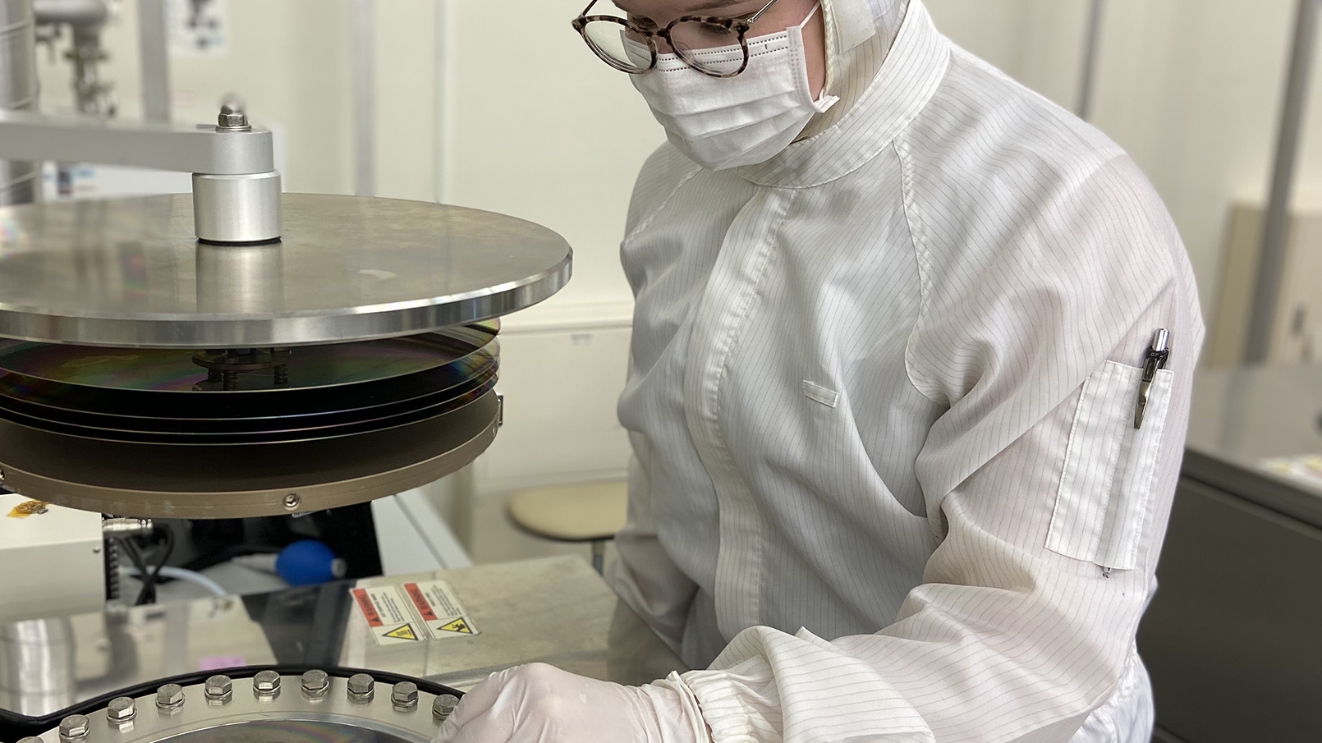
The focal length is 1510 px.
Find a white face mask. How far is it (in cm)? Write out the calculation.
Location: (734, 100)
Edge pixels: (653, 114), (835, 95)
Size in pixels = √((835 - 653)² + (114 - 95)²) = 183 px
Actual size ≈ 12.0 cm
Depth = focal length · actual size / size in pixels = 1510 · 12.0 / 183 = 99.0 cm
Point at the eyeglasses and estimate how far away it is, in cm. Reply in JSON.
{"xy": [677, 34], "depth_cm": 98.6}
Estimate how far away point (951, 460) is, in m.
0.91
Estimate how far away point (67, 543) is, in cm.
121.9
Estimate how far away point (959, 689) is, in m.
0.85
